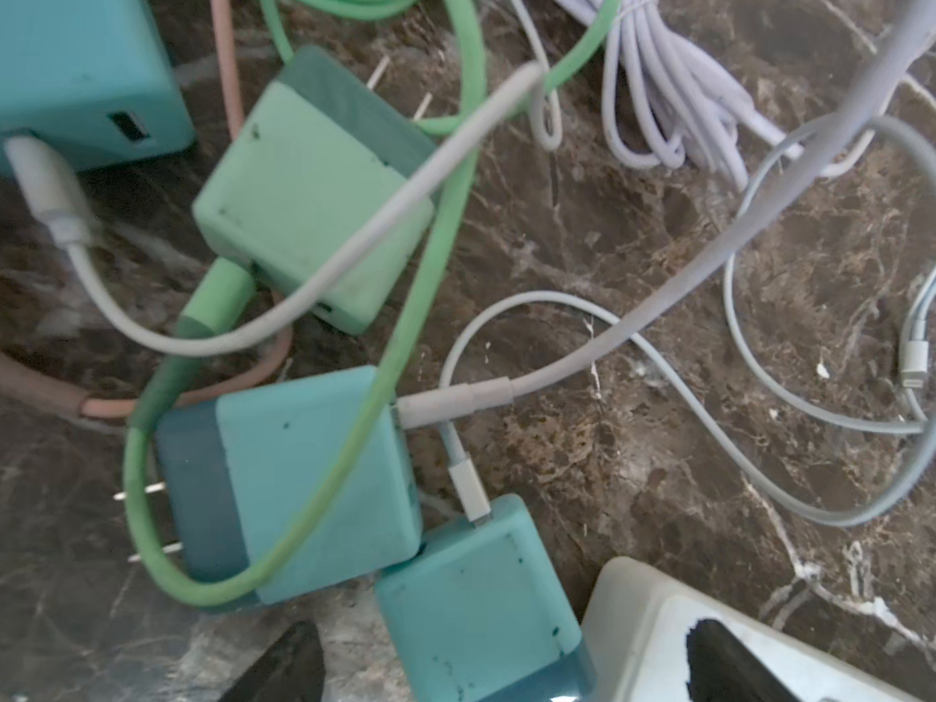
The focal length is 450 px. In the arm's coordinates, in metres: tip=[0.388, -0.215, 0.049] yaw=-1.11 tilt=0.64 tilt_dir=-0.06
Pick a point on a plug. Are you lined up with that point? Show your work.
Plug: pixel (478, 631)
Going straight down, the gripper lands at: (487, 636)
Offset right in the image: about -0.002 m
Offset up in the image: about 0.001 m
Image right, in the arm's axes = (cos(yaw), sin(yaw)) = (cos(-1.11), sin(-1.11)) = (0.445, -0.896)
Image up, in the arm's axes = (-sin(yaw), cos(yaw)) = (0.896, 0.445)
Move = offset right * image right + offset up * image up = -0.002 * (0.445, -0.896) + 0.001 * (0.896, 0.445) = (0.000, 0.002) m
Target = tip + move = (0.388, -0.215) + (0.000, 0.002) = (0.388, -0.213) m
Length of the move = sqrt(0.000^2 + 0.002^2) = 0.002 m
Lined up (within 0.02 m)? 0.002 < 0.02, so yes
